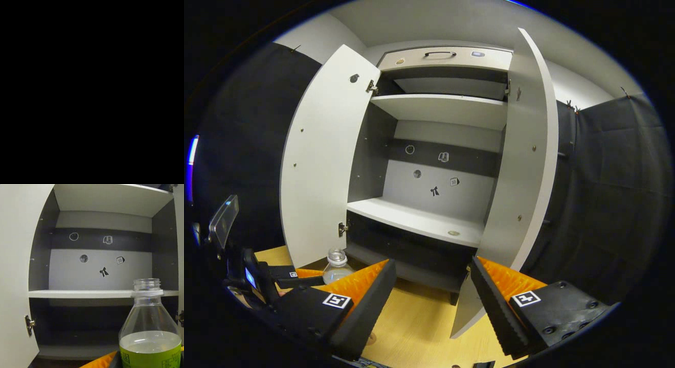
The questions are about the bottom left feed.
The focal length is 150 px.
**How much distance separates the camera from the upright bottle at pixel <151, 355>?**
0.09 m

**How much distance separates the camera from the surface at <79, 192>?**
0.55 m

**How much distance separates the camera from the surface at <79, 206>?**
0.69 m

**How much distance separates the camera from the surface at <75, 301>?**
0.69 m

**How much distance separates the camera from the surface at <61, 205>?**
0.67 m

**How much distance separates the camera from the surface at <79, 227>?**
0.73 m

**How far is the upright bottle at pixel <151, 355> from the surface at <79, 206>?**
0.77 m

